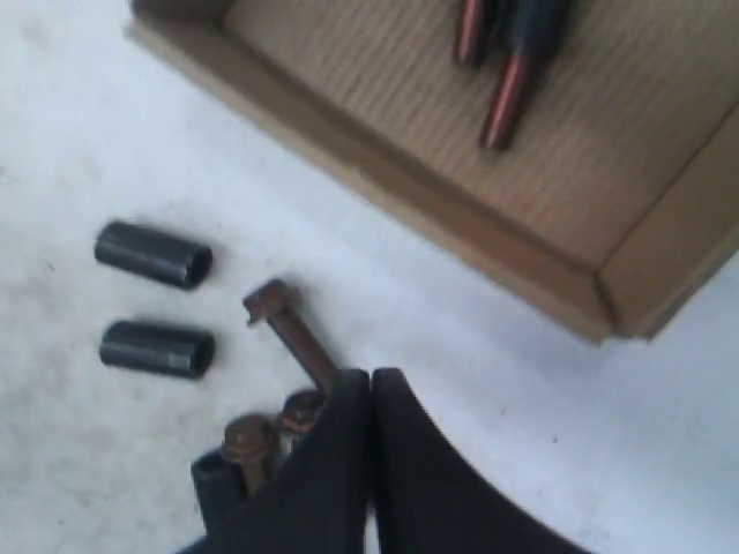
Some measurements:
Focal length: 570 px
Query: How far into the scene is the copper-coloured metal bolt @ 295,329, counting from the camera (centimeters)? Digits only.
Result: 19.2
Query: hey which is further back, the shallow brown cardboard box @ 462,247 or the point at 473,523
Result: shallow brown cardboard box @ 462,247
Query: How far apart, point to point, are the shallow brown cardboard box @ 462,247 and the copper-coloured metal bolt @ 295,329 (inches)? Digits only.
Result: 2.8
